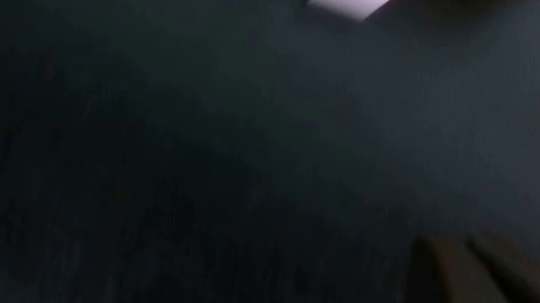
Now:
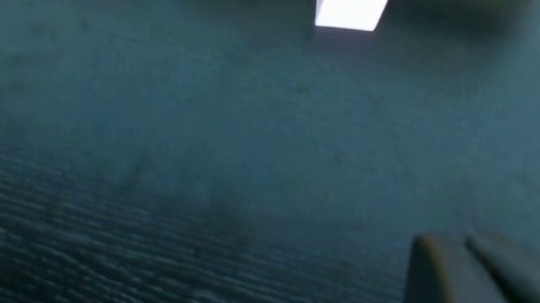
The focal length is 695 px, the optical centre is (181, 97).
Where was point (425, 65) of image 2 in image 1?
[405, 65]
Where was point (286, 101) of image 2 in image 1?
[263, 72]
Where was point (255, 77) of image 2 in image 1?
[239, 39]
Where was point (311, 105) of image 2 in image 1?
[286, 82]
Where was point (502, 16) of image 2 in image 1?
[493, 29]
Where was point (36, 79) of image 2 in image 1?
out of view
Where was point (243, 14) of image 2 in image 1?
out of view
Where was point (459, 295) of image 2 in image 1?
on the gripper
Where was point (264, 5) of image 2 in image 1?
out of view
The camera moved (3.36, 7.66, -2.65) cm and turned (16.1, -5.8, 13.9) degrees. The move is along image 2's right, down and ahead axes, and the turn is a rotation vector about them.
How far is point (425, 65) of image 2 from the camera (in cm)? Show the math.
Match in image 1: (405, 65)
Lens distortion: small
Without the rotation = (405, 65) rotated by (-16.1, 5.8, -13.9) degrees = (499, 198)
Disparity in y = 198 − 65 = 133 px
Pixels from centre = 198 − 97 = 101 px
Depth = (focal length × move down − pixels from centre × move ahead) / disparity = (695 × 7.66 − 101 × (-2.65)) / 133 = (5323.7 − (-267.65)) / 133 = 5591.35 / 133 = 42.0 cm
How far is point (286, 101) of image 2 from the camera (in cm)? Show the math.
Match in image 1: (263, 72)
Lens distortion: small
Without the rotation = (263, 72) rotated by (-16.1, 5.8, -13.9) degrees = (354, 241)
Disparity in y = 241 − 101 = 140 px
Pixels from centre = 241 − 97 = 144 px
Depth = (focal length × move down − pixels from centre × move ahead) / disparity = (695 × 7.66 − 144 × (-2.65)) / 140 = (5323.7 − (-381.6)) / 140 = 5705.3 / 140 = 40.8 cm
